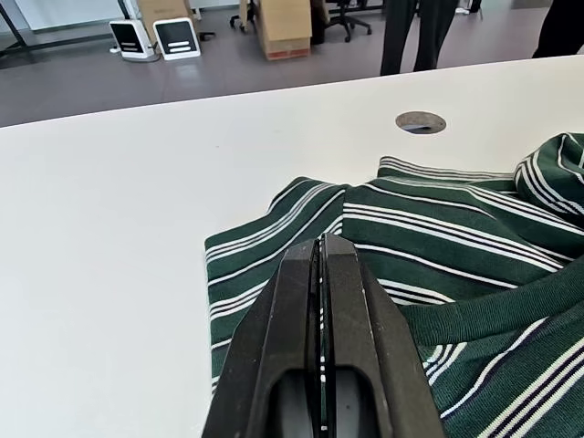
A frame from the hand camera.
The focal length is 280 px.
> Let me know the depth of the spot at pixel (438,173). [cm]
25.6 cm.
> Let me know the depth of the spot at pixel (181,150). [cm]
30.6 cm.
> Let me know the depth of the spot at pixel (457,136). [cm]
31.1 cm.
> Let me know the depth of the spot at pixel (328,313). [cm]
6.2 cm.
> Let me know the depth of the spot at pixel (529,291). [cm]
13.7 cm.
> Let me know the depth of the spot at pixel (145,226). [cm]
22.3 cm.
